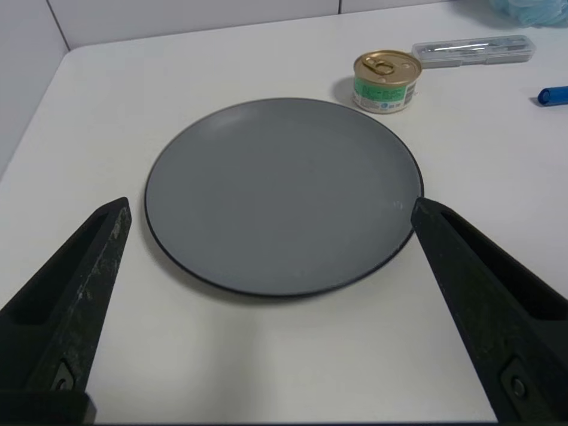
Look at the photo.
Grasp planning: width of the small gold-lidded can?
~57 millimeters
What is the depth value of the gray plate?
~327 millimeters
